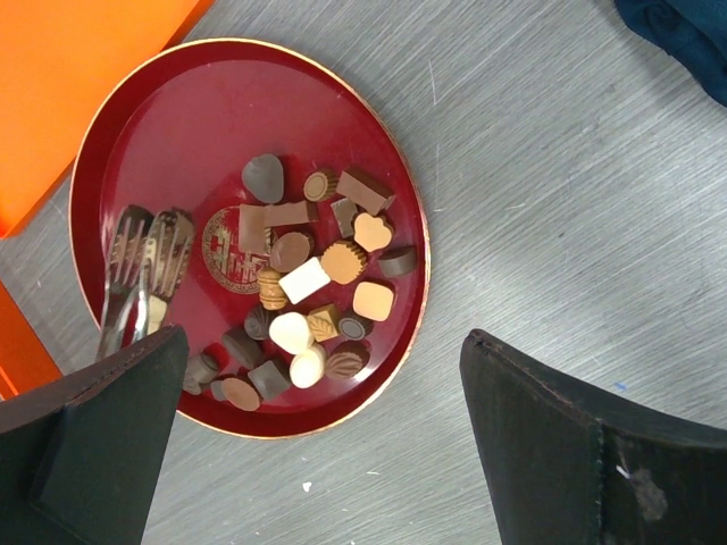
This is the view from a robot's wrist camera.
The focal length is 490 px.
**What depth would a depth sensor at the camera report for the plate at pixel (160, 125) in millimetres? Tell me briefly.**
About 377 mm from the camera.

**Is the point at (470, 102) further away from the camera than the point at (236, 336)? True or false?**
false

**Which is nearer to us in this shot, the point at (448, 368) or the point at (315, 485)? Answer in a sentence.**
The point at (448, 368) is the nearer one.

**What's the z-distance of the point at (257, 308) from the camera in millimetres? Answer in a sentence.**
That's 381 mm.

